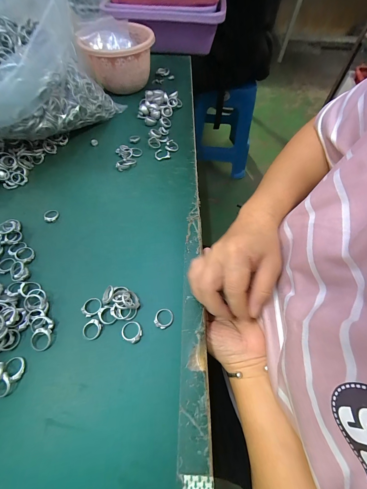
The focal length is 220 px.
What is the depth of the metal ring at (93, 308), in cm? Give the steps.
Edges: (81, 307), (101, 307)
Physical size ≈ 2.3 cm
Size in the image = 101 - 81 = 20 px
Distance from the camera = focal length · physical size / size in the image = 220 · 2.3 / 20 = 25.3 cm
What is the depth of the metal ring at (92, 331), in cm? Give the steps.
Edges: (92, 318), (92, 340)
Physical size ≈ 2.4 cm
Size in the image = 340 - 318 = 22 px
Distance from the camera = focal length · physical size / size in the image = 220 · 2.4 / 22 = 24.0 cm
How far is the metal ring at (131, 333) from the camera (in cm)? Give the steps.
Edges: (132, 320), (132, 344)
Physical size ≈ 2.5 cm
Size in the image = 344 - 320 = 24 px
Distance from the camera = focal length · physical size / size in the image = 220 · 2.5 / 24 = 22.9 cm
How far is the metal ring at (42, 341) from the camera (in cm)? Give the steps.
Edges: (41, 327), (41, 351)
Physical size ≈ 2.6 cm
Size in the image = 351 - 327 = 24 px
Distance from the camera = focal length · physical size / size in the image = 220 · 2.6 / 24 = 23.8 cm
